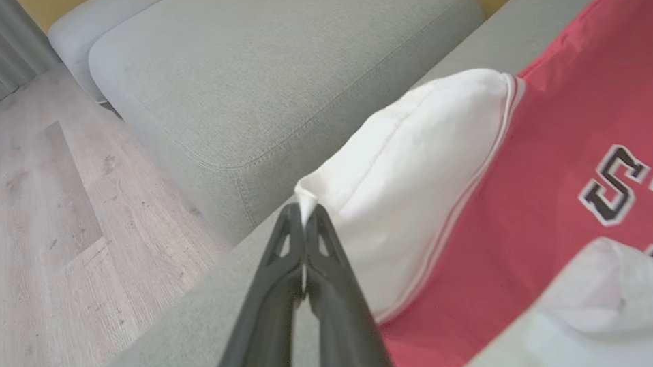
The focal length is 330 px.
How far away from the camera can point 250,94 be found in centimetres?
46.5

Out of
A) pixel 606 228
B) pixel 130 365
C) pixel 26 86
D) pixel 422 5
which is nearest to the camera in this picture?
pixel 606 228

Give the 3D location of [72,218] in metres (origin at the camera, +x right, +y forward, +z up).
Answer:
(-0.827, 1.014, -0.113)

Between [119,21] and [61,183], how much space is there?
25.91 inches

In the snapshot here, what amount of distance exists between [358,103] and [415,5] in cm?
20.9

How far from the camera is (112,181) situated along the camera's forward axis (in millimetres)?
1099

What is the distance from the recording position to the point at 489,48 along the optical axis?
14.39 inches

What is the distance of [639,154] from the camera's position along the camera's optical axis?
0.667ft

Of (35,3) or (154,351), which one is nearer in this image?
(154,351)

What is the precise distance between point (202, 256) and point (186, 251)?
55 millimetres

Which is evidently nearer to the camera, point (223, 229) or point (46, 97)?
point (223, 229)

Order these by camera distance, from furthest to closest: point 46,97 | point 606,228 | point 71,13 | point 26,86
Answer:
point 26,86
point 46,97
point 71,13
point 606,228

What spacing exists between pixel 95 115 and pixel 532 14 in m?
1.791

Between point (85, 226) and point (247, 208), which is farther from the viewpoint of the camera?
point (85, 226)

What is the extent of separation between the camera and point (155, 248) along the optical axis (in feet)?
2.693

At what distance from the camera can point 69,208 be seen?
105.7cm

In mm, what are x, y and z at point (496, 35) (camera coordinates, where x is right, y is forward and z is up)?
(192, 387, 168)

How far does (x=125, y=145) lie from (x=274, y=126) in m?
1.100

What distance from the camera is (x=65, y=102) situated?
5.981 ft

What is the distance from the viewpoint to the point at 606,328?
0.149 m

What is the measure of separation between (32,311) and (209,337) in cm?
91.8

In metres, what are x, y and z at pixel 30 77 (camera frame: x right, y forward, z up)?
(-2.372, 2.443, 0.857)

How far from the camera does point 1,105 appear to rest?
7.405ft
